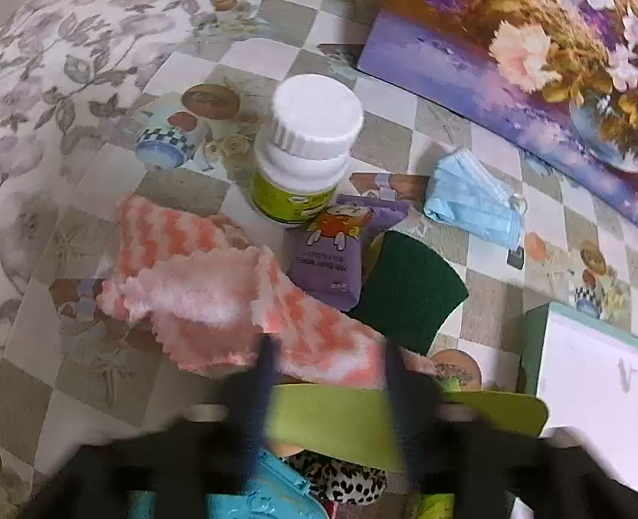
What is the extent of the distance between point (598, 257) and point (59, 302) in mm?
520

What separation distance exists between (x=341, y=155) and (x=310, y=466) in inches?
6.66

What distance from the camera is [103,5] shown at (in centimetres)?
31.2

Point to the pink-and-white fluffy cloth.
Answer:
(232, 294)

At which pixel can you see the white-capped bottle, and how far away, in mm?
(307, 155), 185 mm

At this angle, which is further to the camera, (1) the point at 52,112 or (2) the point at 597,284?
(2) the point at 597,284

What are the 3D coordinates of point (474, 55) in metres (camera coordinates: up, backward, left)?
(0.201, -0.302, -0.154)

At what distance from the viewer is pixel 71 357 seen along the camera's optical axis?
0.640 feet

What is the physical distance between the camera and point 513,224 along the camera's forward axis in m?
0.278

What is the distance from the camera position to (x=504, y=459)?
0.063 metres

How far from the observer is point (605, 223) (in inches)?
14.41

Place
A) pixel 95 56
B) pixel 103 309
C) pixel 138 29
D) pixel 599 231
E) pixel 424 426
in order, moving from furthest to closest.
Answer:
pixel 599 231, pixel 138 29, pixel 95 56, pixel 103 309, pixel 424 426

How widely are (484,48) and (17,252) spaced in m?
0.445

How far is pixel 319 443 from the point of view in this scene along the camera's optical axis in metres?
0.132

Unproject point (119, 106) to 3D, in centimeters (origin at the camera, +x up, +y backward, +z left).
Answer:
(13.1, -26.8, 17.4)

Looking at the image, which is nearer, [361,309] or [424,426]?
[424,426]

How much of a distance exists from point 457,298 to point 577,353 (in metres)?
0.168

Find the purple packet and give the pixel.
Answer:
[334, 257]

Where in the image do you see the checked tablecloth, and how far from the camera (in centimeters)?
[27,408], 17.3 centimeters

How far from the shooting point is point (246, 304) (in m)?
0.170

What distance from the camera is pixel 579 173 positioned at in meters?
0.364
